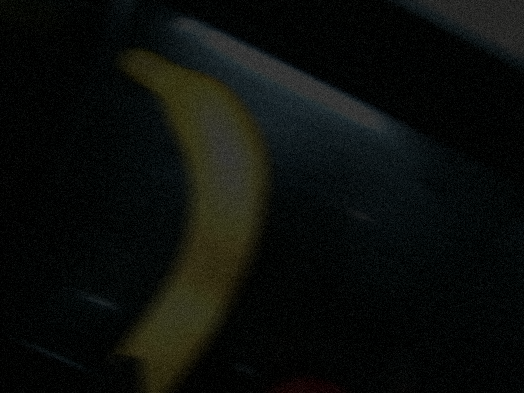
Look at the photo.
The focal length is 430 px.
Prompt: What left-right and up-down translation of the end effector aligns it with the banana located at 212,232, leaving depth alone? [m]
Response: The offset is 0.030 m to the left and 0.045 m up.

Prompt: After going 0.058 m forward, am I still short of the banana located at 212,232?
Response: No

